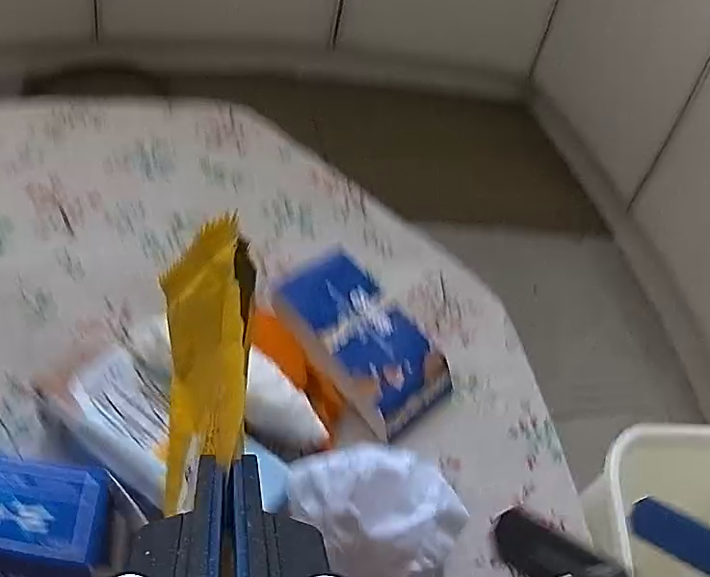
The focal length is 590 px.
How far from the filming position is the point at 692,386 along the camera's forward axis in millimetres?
771

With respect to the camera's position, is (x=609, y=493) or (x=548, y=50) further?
(x=548, y=50)

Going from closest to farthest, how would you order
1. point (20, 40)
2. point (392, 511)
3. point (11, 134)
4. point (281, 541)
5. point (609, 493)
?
point (281, 541)
point (392, 511)
point (609, 493)
point (11, 134)
point (20, 40)

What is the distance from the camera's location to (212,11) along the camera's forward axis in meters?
0.879

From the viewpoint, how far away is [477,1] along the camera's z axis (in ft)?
3.138

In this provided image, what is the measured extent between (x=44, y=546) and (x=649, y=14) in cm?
96.5

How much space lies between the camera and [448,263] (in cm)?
40.6

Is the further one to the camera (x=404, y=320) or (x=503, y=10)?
(x=503, y=10)

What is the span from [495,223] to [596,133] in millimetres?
265

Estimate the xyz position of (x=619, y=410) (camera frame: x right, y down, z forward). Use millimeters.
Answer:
(351, 148, 709)

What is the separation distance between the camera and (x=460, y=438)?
0.315m

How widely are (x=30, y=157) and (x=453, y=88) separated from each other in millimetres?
897

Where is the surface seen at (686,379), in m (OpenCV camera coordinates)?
(0.500, 0.120, 0.778)

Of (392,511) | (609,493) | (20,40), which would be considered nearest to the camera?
(392,511)

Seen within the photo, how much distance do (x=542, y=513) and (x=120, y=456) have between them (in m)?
0.219

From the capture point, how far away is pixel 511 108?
1.145 m

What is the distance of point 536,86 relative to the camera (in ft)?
3.596

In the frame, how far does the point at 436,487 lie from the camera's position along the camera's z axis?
22.8 centimetres

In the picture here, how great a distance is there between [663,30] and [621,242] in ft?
1.165

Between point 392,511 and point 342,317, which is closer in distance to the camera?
point 392,511

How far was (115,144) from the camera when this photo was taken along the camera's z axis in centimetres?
40.0

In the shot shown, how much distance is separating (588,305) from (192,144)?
24.44 inches

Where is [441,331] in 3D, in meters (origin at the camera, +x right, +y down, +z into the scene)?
(0.054, 0.026, 0.363)
